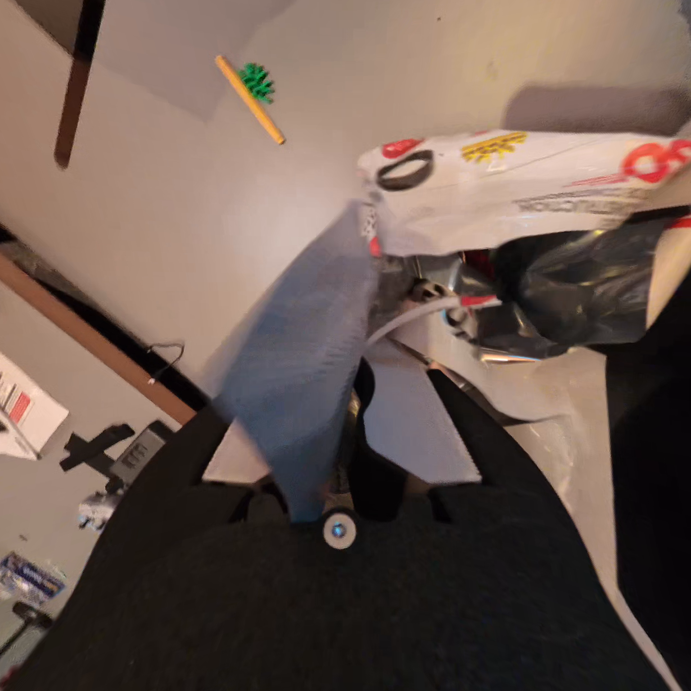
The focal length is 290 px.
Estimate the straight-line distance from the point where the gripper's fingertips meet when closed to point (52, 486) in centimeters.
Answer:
91.0

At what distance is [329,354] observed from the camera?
0.07 meters

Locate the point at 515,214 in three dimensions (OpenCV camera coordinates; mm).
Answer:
(53, -41, 90)

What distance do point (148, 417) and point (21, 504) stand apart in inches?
28.10

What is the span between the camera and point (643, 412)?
0.28 m

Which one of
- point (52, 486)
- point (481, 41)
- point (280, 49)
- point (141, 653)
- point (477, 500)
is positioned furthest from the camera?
point (52, 486)

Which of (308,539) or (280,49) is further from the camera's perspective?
(280,49)

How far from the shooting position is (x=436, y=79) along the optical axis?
24.0 centimetres

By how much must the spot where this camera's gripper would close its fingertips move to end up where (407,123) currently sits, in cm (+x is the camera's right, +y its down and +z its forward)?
(5.5, -18.2, 10.6)

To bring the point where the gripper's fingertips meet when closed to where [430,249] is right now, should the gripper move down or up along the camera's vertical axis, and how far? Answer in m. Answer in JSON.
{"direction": "up", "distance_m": 0.018}

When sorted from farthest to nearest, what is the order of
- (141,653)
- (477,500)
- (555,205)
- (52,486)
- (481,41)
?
1. (52,486)
2. (481,41)
3. (555,205)
4. (477,500)
5. (141,653)

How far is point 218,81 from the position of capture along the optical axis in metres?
0.28

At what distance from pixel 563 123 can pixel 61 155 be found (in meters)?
0.54

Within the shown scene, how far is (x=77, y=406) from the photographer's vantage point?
1.579 ft

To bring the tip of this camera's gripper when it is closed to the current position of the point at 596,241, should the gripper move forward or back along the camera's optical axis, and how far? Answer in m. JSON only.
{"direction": "back", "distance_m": 0.056}

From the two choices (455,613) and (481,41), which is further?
(481,41)

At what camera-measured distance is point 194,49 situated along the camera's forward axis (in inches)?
10.67

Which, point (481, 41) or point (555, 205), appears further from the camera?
point (481, 41)

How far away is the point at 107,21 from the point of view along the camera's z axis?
0.910 ft

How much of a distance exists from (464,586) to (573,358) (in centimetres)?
32.3

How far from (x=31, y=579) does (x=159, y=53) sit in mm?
1706

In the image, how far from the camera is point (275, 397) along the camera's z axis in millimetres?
62

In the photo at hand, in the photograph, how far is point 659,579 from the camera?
23.4cm

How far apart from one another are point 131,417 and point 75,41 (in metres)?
0.46

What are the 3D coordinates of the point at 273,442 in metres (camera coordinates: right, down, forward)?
(-0.015, 0.020, 0.061)

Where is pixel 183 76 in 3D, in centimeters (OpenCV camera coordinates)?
(-15.8, -26.3, 28.3)

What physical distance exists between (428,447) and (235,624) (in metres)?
0.05
